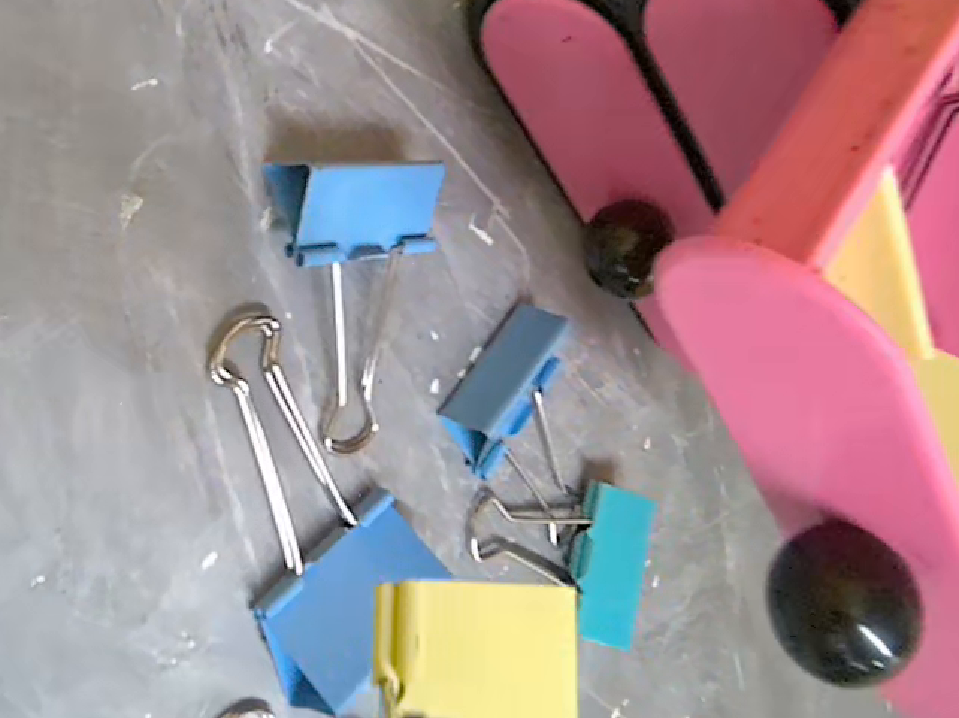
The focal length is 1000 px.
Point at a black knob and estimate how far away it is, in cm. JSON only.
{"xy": [840, 585], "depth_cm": 20.5}
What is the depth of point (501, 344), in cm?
33.0
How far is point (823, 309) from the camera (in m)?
0.169
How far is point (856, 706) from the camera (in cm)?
53.6
